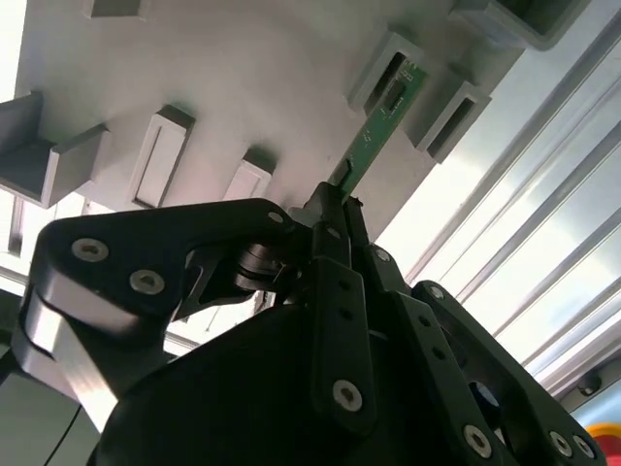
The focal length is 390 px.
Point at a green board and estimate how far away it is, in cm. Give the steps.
Position in the image: (400, 94)
Edge pixels: (340, 186), (417, 67)
Size in pixels = √((417 - 340)² + (186 - 67)²) = 142 px
Actual size ≈ 5.4 cm
Distance = focal length × actual size / size in pixels = 390 × 5.4 / 142 = 14.8 cm
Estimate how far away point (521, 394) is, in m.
0.092
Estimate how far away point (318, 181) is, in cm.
20.9
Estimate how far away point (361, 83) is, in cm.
17.0
